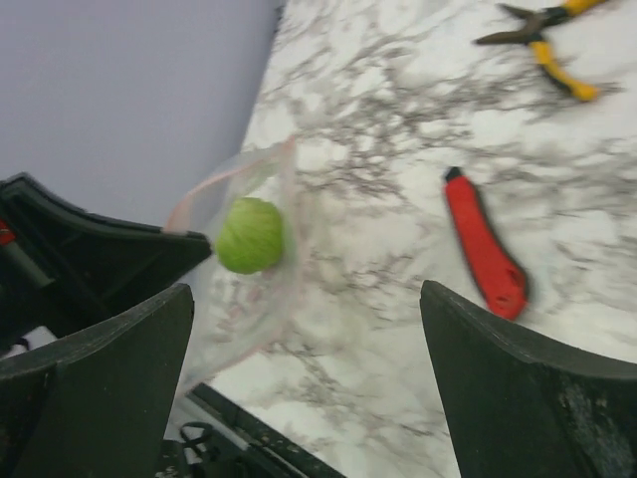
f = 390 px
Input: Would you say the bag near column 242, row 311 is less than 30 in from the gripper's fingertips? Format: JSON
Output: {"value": true}
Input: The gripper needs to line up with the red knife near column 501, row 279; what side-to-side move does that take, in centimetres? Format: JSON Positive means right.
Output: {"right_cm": 14.9}
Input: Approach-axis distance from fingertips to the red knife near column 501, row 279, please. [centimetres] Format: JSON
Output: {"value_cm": 9.3}
